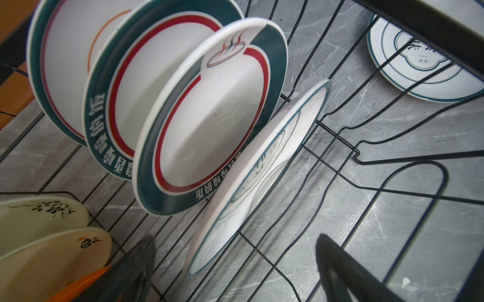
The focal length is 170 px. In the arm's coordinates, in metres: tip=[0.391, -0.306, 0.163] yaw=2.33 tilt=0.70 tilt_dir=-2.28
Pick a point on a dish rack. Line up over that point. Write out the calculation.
Dish rack: pixel (358, 171)
Where the gripper would land: (242, 216)
Error right in the image ≈ 0.161 m
Error up in the image ≈ 0.052 m
Image right, in the arm's axes = (cos(yaw), sin(yaw)) = (cos(2.33), sin(2.33)) = (-0.688, 0.725)
Image up, in the arm's axes = (-sin(yaw), cos(yaw)) = (-0.725, -0.688)
Move = error right × image right + error up × image up = 0.161 × (-0.688, 0.725) + 0.052 × (-0.725, -0.688) = (-0.148, 0.081) m
Target = tip + move = (0.391, -0.306) + (-0.148, 0.081) = (0.243, -0.225) m
Length of the move = √((-0.148)² + 0.081²) = 0.169 m
Lined up before moving (within 0.02 m)? 0.169 ≥ 0.02, so no
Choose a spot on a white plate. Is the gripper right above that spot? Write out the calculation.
White plate: pixel (214, 106)
Where the gripper would land: (242, 216)
Error right in the image ≈ -0.018 m
Error up in the image ≈ 0.090 m
Image right, in the arm's axes = (cos(yaw), sin(yaw)) = (cos(2.33), sin(2.33)) = (-0.688, 0.725)
Image up, in the arm's axes = (-sin(yaw), cos(yaw)) = (-0.725, -0.688)
Move = error right × image right + error up × image up = -0.018 × (-0.688, 0.725) + 0.090 × (-0.725, -0.688) = (-0.053, -0.075) m
Target = tip + move = (0.391, -0.306) + (-0.053, -0.075) = (0.338, -0.381) m
Length of the move = √((-0.053)² + (-0.075)²) = 0.092 m
Lined up (within 0.02 m)? 0.092 ≥ 0.02, so no
